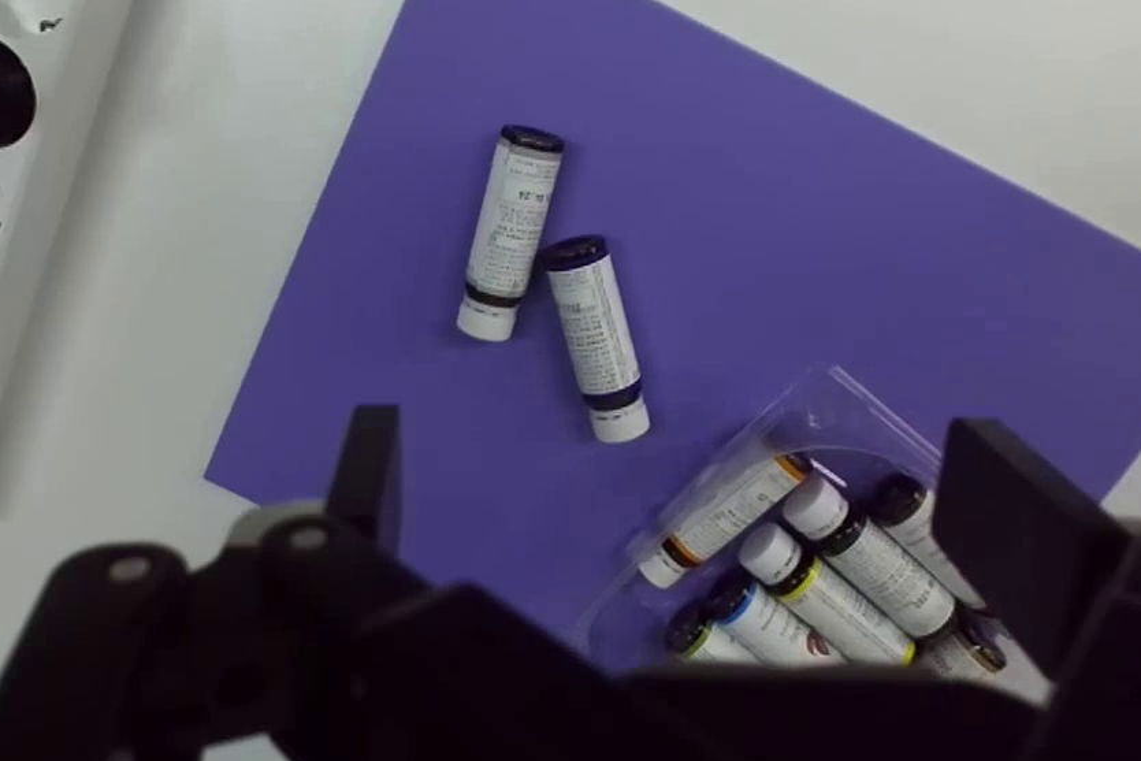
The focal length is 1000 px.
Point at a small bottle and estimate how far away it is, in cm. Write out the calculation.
Position in the image: (575, 262)
Endpoints: (569, 238), (630, 440)
Size in pixels = sqrt((630 - 569)**2 + (440 - 238)**2) = 211 px
Physical size ~ 8.1 cm
Distance = focal length * physical size / size in pixels = 1000 * 8.1 / 211 = 38.4 cm
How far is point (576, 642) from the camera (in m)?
0.44
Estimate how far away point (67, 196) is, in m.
0.40
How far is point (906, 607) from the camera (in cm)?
39.0
